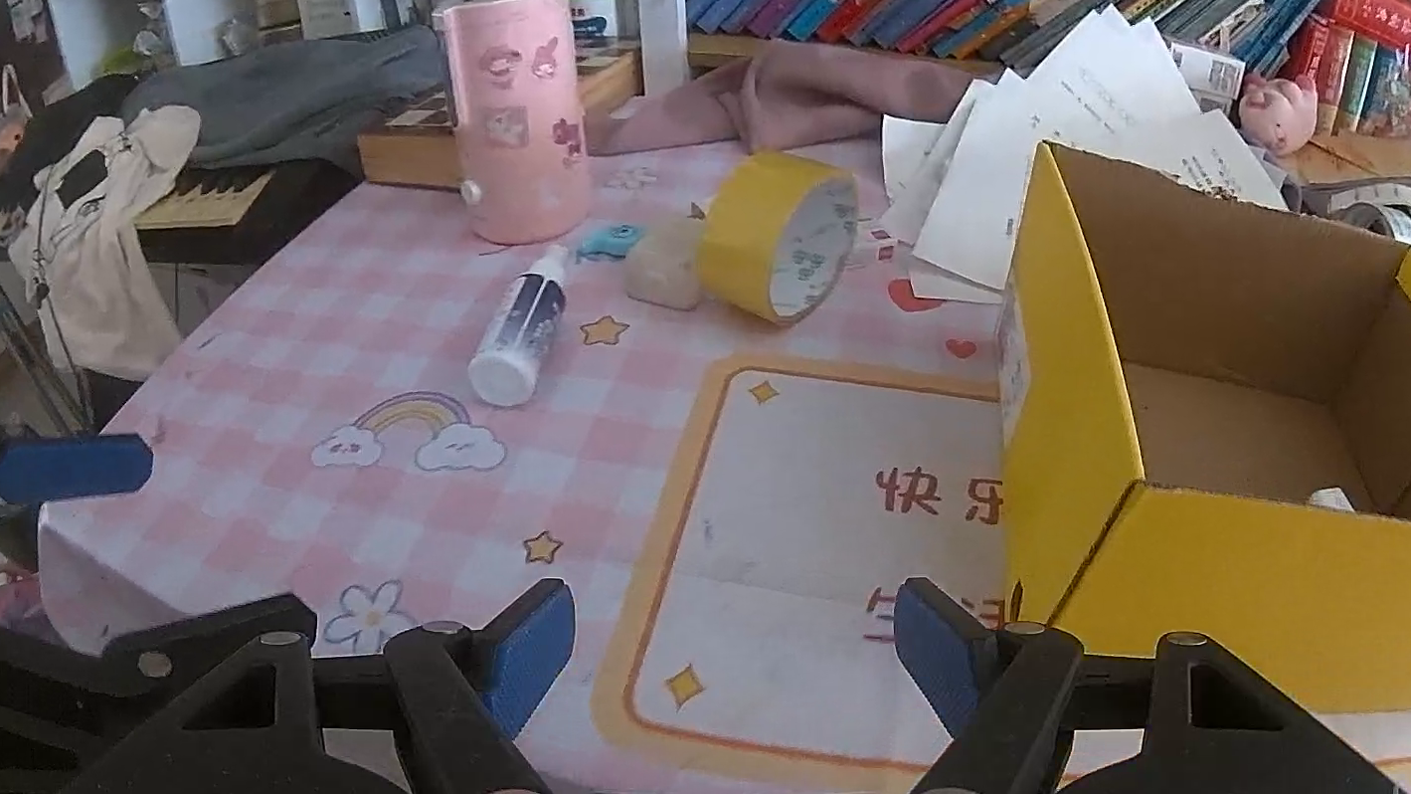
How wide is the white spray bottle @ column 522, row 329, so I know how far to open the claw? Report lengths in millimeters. 31 mm
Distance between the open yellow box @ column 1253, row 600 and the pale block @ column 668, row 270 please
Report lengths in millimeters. 317 mm
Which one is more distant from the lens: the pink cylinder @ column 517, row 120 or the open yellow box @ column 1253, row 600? the pink cylinder
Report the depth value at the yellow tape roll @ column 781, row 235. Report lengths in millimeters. 344 mm
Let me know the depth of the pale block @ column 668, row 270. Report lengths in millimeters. 394 mm
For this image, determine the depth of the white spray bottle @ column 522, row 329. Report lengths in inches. 13.7 in
